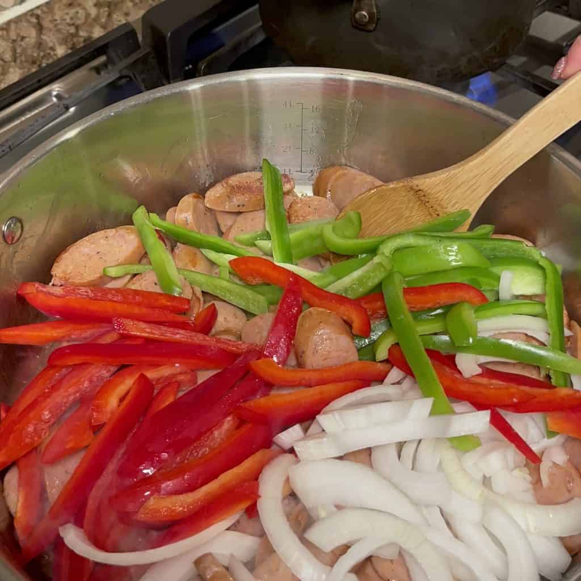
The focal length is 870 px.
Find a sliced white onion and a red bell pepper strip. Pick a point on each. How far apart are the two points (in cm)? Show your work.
Sliced white onion: pixel (390, 434), depth ≈ 32.8 cm
Red bell pepper strip: pixel (142, 355), depth ≈ 34.5 cm
Offset in the image plane ≈ 10.0 cm
Depth offset = 34.5 - 32.8 = 1.7 cm
Distance = √(offset in the image plane² + depth offset²) = √(10.0² + 1.7²) = 10.1 cm
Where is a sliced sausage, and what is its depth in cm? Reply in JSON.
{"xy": [97, 256], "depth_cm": 39.1}
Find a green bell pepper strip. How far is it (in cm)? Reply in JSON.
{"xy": [418, 354], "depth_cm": 33.9}
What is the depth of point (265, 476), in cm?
32.2
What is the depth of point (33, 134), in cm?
41.2
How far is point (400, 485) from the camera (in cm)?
32.2
